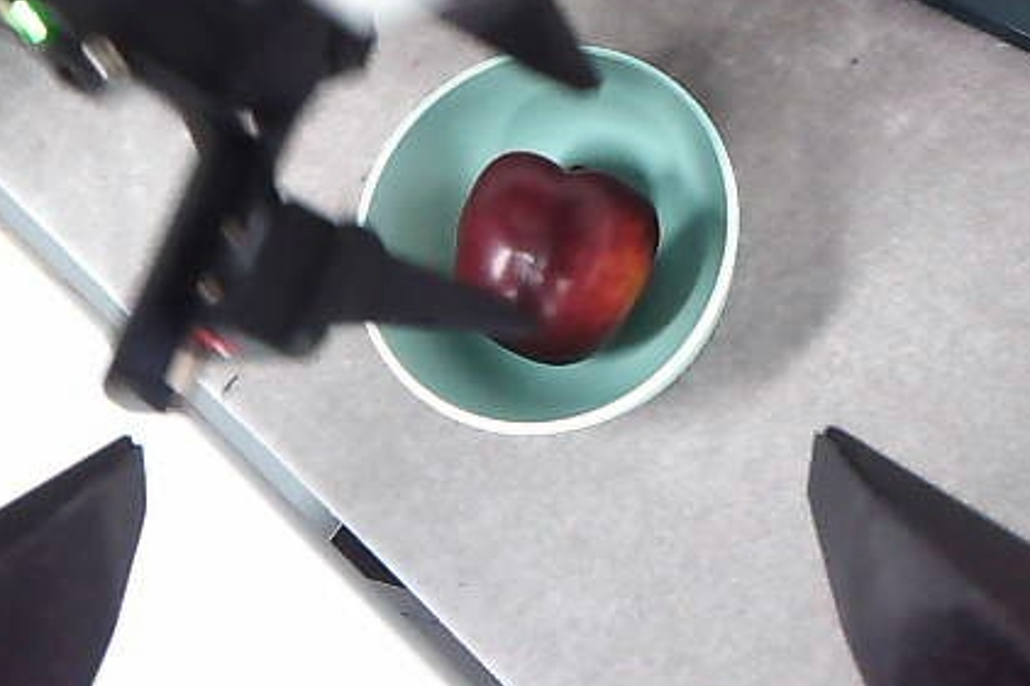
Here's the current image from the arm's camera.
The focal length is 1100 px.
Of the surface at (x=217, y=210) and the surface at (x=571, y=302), the surface at (x=571, y=302) is lower.
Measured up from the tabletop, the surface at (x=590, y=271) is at 5.3 cm.
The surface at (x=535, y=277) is 5.8 cm above the tabletop.
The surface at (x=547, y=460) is 0.0 cm above the tabletop.
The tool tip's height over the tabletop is 22.9 cm.
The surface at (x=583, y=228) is 5.5 cm above the tabletop.
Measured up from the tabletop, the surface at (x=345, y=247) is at 13.6 cm.
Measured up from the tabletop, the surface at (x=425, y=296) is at 10.6 cm.
